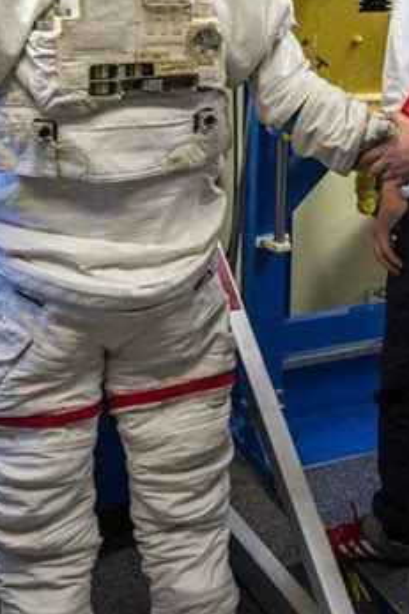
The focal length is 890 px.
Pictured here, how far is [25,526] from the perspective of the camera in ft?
5.03

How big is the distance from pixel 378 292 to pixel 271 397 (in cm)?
119

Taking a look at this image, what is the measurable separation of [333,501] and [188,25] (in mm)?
1415

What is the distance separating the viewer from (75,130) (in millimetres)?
1305

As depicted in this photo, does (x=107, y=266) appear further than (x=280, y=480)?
No

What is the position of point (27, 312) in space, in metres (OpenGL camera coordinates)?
(-0.28, -0.01, -1.43)

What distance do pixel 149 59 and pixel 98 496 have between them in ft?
3.84

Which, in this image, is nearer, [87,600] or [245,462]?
[87,600]

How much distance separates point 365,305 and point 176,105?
4.53ft

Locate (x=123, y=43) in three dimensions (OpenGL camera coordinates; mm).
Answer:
(-120, 387, -1278)

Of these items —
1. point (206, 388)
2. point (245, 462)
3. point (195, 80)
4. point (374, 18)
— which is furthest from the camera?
point (245, 462)

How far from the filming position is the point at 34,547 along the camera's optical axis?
1546 mm

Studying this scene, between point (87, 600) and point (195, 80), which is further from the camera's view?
point (87, 600)

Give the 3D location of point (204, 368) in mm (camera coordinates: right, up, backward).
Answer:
(1, -106, -1591)

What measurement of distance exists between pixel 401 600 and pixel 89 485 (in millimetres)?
784

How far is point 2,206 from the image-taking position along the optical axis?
1.38 metres

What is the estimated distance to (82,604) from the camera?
5.33ft

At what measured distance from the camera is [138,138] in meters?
1.33

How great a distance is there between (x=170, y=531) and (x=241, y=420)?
98 cm

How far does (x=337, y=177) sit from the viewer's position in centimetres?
313

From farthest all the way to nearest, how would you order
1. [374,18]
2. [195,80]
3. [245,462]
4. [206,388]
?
[245,462]
[374,18]
[206,388]
[195,80]

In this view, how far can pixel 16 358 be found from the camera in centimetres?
145

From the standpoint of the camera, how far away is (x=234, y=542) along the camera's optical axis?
2064 millimetres
